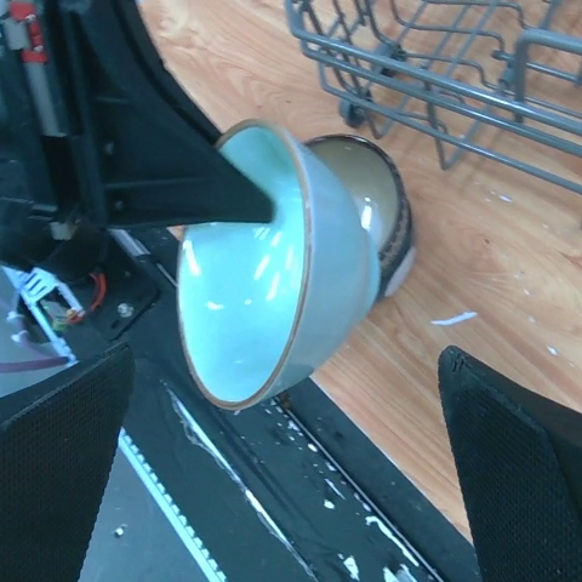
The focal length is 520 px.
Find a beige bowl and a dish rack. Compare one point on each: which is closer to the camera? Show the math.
Beige bowl: at (354, 158), depth ≈ 36.3 cm
Dish rack: at (448, 85), depth ≈ 28.8 cm
Comparison: 28.8 < 36.3
Closer: dish rack
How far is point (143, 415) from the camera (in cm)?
45.5
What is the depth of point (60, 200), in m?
0.225
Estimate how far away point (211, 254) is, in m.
0.264
